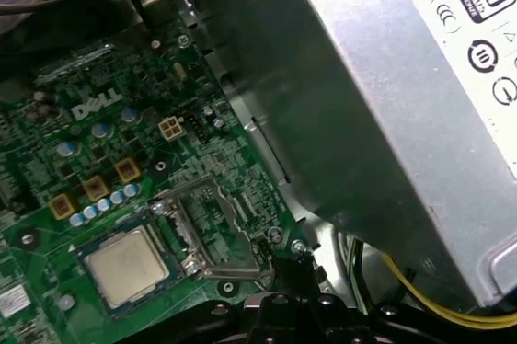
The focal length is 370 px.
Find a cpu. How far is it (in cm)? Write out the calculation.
Pixel: (131, 265)
Edges: (96, 284), (156, 250)
Size in the image = √((156 − 96)² + (284 − 250)²) = 69 px
Actual size ≈ 3.4 cm
Depth = focal length × actual size / size in the image = 370 × 3.4 / 69 = 18.2 cm
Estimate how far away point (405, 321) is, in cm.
9.9
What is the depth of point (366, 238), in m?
0.12
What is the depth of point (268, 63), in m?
0.12
